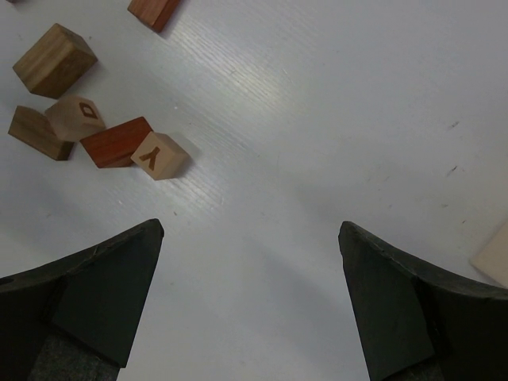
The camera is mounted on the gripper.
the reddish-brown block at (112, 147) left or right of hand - left
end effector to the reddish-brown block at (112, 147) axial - 115 mm
